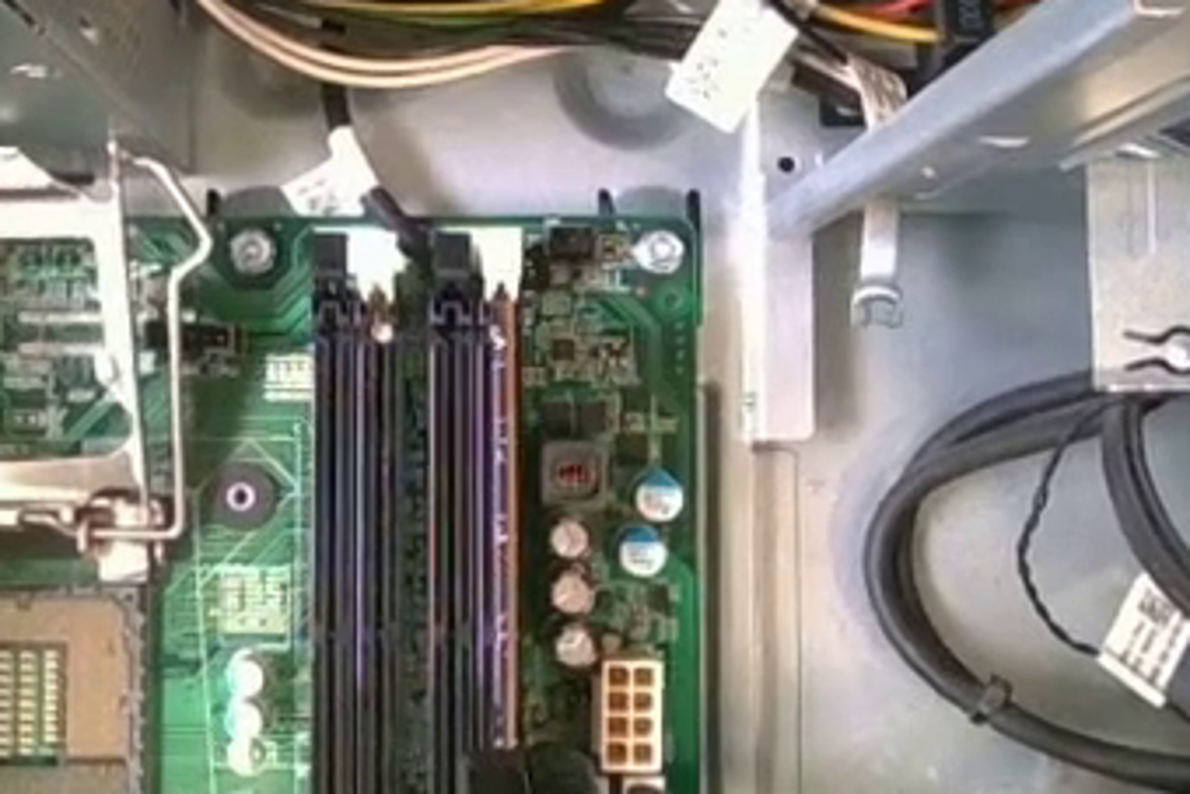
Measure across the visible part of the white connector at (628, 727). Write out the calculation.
Physical size ≈ 2.0 cm
Opposite edges: (628, 659), (628, 778)
Size in pixels = 778 - 659 = 119 px
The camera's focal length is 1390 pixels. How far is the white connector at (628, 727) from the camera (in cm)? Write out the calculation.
Depth = focal length × physical size / size in pixels = 1390 × 2.0 / 119 = 23.4 cm
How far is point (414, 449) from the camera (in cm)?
24.2
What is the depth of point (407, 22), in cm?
24.5
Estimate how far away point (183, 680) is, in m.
0.244
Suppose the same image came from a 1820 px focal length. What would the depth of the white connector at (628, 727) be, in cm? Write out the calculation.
Depth = focal length × physical size / size in pixels = 1820 × 2.0 / 119 = 30.6 cm
